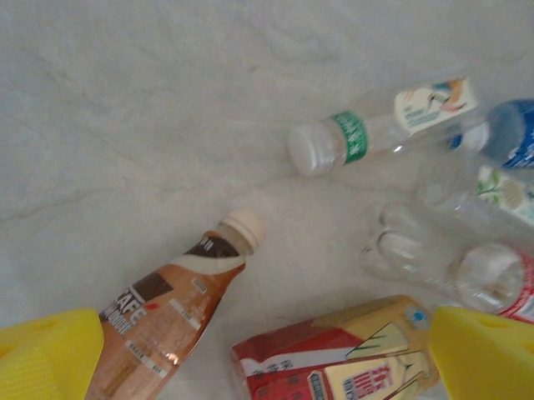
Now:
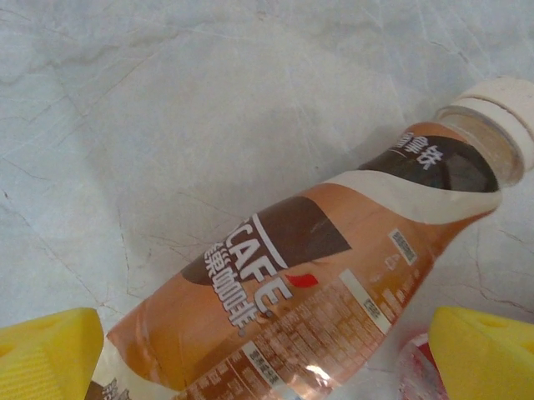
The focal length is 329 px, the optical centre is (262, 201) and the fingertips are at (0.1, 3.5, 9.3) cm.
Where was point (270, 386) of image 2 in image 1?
[140, 360]
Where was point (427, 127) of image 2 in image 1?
[209, 233]
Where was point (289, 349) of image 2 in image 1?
[147, 339]
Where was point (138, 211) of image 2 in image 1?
[55, 301]
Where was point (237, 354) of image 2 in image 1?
[123, 347]
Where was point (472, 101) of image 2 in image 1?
[227, 219]
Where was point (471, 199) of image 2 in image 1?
[227, 261]
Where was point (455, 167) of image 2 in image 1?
[219, 248]
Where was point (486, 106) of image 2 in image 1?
[231, 221]
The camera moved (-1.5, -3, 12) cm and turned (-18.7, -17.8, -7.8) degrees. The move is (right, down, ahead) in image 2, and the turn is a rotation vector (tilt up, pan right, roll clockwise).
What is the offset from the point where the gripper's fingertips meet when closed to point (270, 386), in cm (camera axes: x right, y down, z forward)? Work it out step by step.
In image 1: (140, 360)
Lens distortion: small
With the camera's turn undone = (140, 360) rotated by (18.7, 17.8, 7.8) degrees = (243, 227)
Parallax in y = 227 − 386 = -159 px
Pixels from centre = 227 − 201 = 26 px
Depth = (focal length × move down − pixels from centre × move ahead) / parallax = (329 × (-3) − 26 × 12) / (-159) = (-987 − 312) / (-159) = -1299 / (-159) = 8.2 cm
Right of the camera = (x − centre x) × depth / focal length = (270 − 262) × 8.2 / 329 = 0.2 cm
Down from the camera = (y − centre y) × depth / focal length = (386 − 201) × 8.2 / 329 = 4.6 cm
From the fingertips = (right, down, depth) − fingertips = (0.2, 4.6, 8.2) − (0.1, 3.5, 9.3) = (0.1, 1.1, -1.1) cm
Between the fingers? yes
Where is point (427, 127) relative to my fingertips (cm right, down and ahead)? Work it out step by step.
In image 1: (209, 233)
Lens distortion: small
With the camera's turn undone = (209, 233) rotated by (18.7, 17.8, 7.8) degrees = (316, 123)
Parallax in x = 316 − 427 = -111 px
Pixels from centre = 316 − 262 = 54 px
Depth = (focal length × move right − pixels from centre × move ahead) / parallax = (329 × (-1.5) − 54 × 12) / (-111) = (-493.5 − 648) / (-111) = -1141.5 / (-111) = 10.3 cm
Right of the camera = (x − centre x) × depth / focal length = (427 − 262) × 10.3 / 329 = 5.2 cm
Down from the camera = (y − centre y) × depth / focal length = (127 − 201) × 10.3 / 329 = -2.3 cm
From the fingertips = (right, down, depth) − fingertips = (5.2, -2.3, 10.3) − (0.1, 3.5, 9.3) = (5.1, -5.8, 1.0) cm
Between the fingers? no
